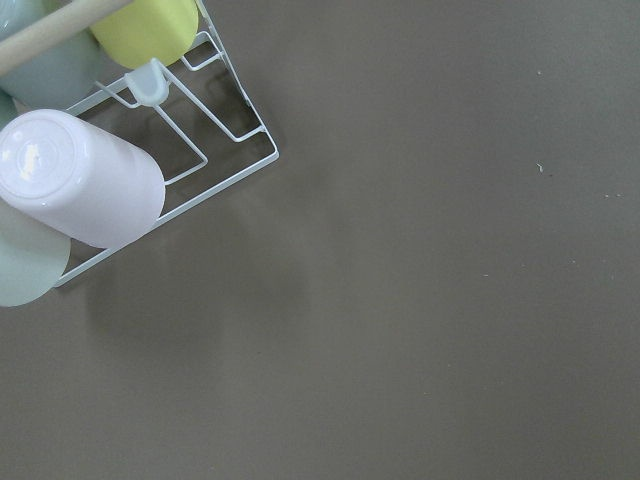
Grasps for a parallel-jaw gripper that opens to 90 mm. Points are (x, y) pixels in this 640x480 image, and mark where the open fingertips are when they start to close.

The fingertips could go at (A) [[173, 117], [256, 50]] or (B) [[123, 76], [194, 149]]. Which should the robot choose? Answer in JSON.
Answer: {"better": "B", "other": "finger_hits_object"}

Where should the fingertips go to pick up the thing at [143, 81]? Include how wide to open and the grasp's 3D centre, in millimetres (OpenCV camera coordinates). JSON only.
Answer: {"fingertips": [[115, 83], [217, 88]], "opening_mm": 62, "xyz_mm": [-92, -93, 277]}

